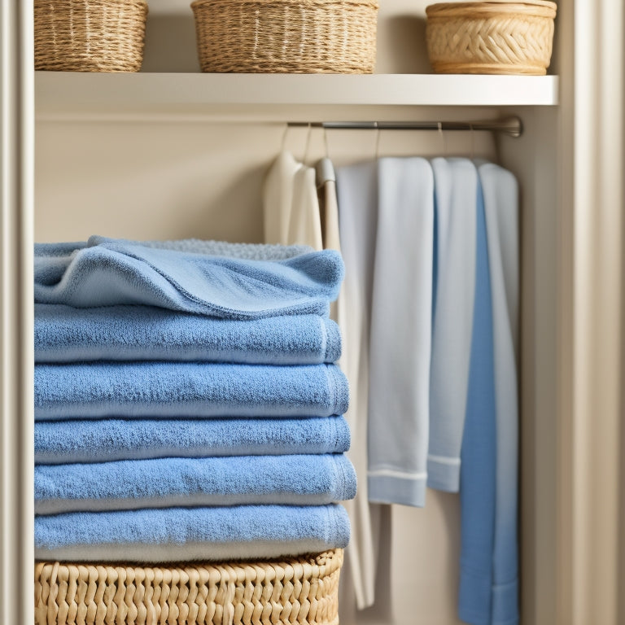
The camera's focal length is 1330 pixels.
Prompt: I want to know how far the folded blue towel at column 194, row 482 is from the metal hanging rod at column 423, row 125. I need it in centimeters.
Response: Around 74.7 cm.

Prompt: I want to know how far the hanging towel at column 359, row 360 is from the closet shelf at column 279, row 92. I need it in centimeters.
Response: Around 44.9 cm.

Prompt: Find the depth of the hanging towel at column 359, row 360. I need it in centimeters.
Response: Around 203.4 cm.

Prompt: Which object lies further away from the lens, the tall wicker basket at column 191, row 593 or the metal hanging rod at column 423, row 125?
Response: The metal hanging rod.

